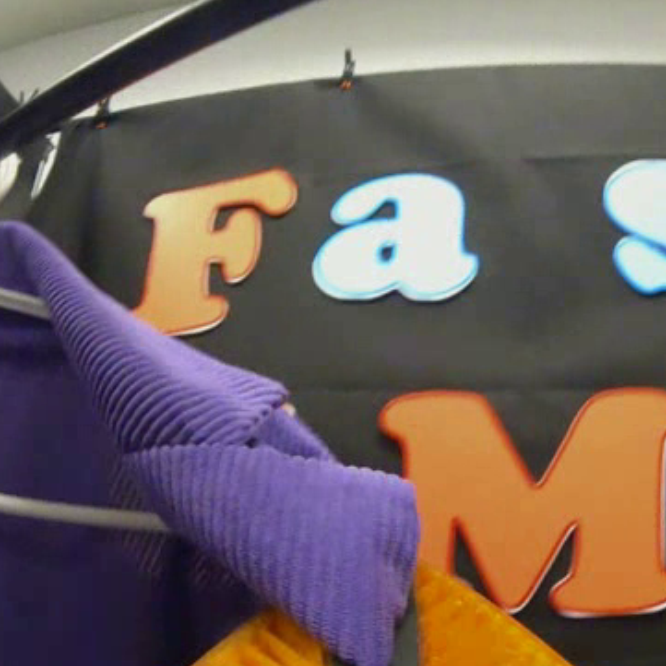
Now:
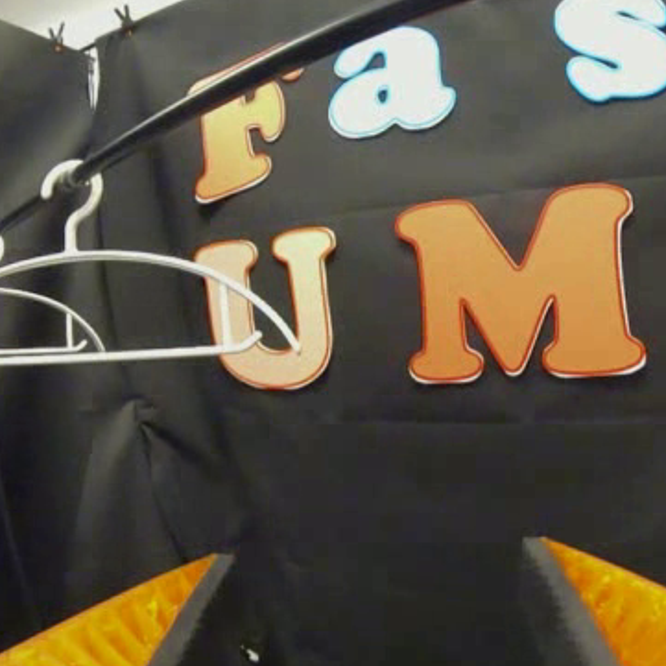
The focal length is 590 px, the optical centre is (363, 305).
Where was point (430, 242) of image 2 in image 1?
[424, 441]
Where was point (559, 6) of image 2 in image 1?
[611, 177]
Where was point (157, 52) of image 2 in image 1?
[126, 152]
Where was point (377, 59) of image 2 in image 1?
[386, 209]
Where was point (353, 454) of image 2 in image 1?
out of view
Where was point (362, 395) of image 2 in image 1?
hidden
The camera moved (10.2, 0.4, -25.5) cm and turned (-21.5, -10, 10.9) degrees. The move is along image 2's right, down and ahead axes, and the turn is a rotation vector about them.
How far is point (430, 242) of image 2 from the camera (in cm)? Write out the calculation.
Match in image 1: (424, 441)
Lens distortion: too large to triangulate
Depth ≈ 101.6 cm
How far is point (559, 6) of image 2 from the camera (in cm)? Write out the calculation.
Match in image 1: (611, 177)
Lens distortion: too large to triangulate
Depth ≈ 90.5 cm
